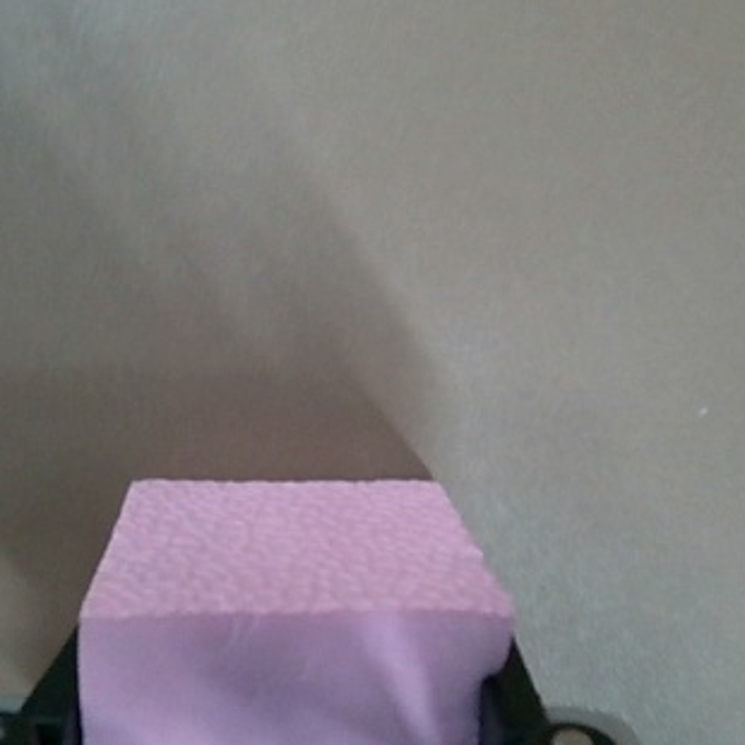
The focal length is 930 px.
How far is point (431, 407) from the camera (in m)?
0.18
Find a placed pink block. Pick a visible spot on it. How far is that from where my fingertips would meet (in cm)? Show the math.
Where the fingertips would meet: at (297, 684), depth ≈ 16.4 cm
Placed pink block: at (291, 640), depth ≈ 12.7 cm
Ahead = object depth − fingertip depth = 12.7 − 16.4 = -3.7 cm
Right of the fingertips ≈ 0.2 cm
Down from the fingertips ≈ -2.0 cm
Total distance = √(ahead² + right² + down²) = √((-3.7)² + 0.2² + (-2.0)²) = 4.2 cm
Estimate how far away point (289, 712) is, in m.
0.13
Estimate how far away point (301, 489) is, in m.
0.17
